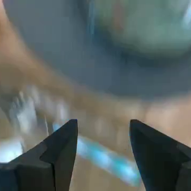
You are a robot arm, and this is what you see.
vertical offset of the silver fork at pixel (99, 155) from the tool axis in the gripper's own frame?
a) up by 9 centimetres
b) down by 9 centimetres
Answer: b
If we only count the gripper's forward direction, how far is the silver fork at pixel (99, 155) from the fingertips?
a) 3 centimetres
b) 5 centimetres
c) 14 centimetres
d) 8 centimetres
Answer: d
